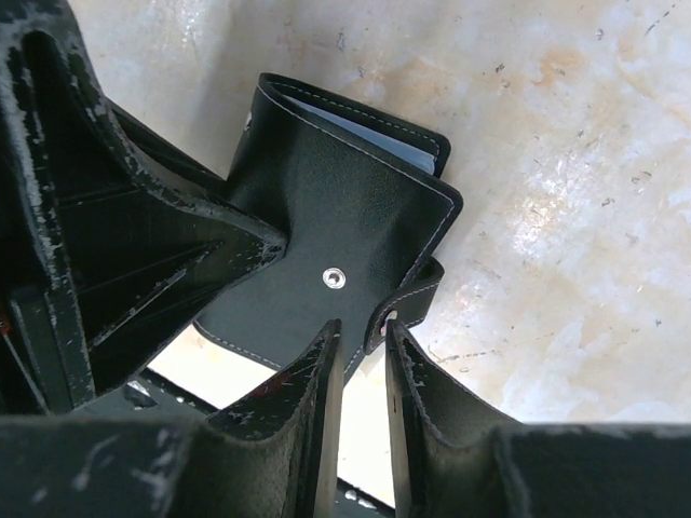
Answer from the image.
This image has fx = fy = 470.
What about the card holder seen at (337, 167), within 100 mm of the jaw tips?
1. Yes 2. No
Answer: 1
